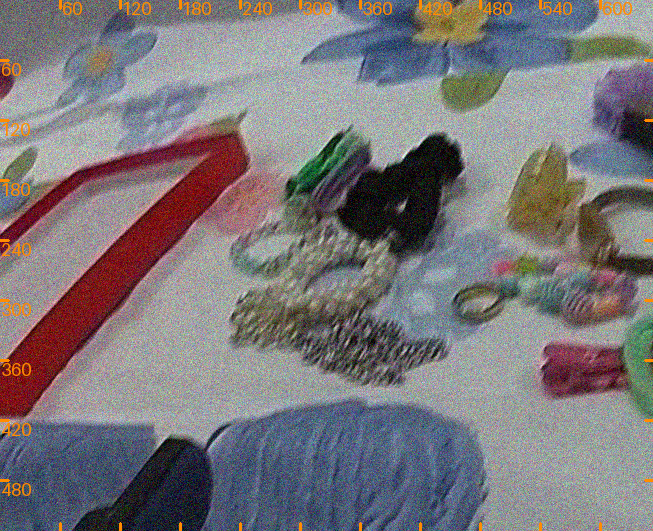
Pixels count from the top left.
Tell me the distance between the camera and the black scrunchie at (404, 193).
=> ~341mm
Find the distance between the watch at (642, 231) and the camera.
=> ~273mm
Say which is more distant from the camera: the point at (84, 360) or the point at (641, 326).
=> The point at (84, 360)
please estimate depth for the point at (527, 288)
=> ~261mm
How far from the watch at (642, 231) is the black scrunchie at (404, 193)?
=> ~132mm
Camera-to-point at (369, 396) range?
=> ~238mm
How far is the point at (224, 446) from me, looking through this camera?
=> ~203mm
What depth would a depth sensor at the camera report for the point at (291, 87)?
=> ~548mm
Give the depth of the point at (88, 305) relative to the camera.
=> ~342mm
